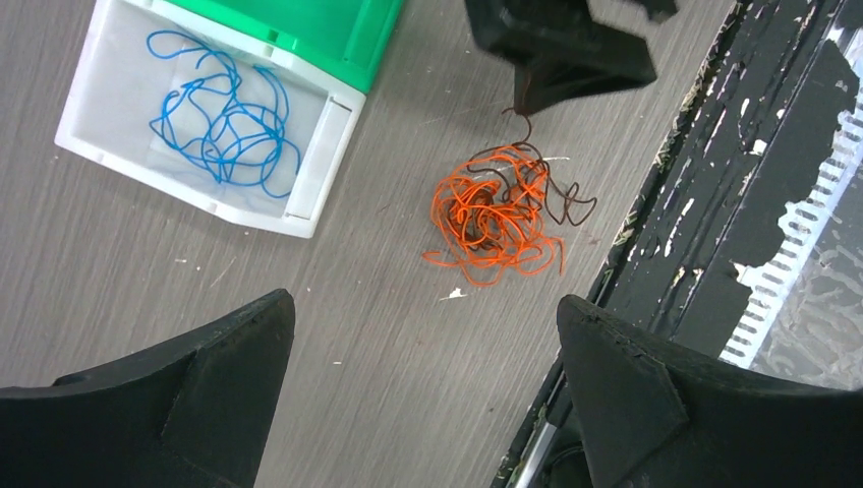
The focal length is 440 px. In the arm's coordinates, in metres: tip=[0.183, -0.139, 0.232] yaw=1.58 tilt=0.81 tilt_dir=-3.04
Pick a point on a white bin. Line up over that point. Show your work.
White bin: at (124, 81)
Going straight down, the gripper lands at: (453, 251)
Gap right in the picture ≈ -0.241 m
Gap up in the picture ≈ 0.129 m
Picture right, in the arm's axes = (cos(yaw), sin(yaw)) = (cos(1.58), sin(1.58)) = (-0.009, 1.000)
Picture up, in the arm's axes = (-sin(yaw), cos(yaw)) = (-1.000, -0.009)
Move = gap right * picture right + gap up * picture up = -0.241 * (-0.009, 1.000) + 0.129 * (-1.000, -0.009) = (-0.127, -0.242) m
Goal = tip + move = (0.183, -0.139) + (-0.127, -0.242) = (0.056, -0.381) m
Length of the move = sqrt((-0.127)^2 + (-0.242)^2) = 0.273 m
Lined up before moving (within 0.02 m)? 0.273 >= 0.02, so no
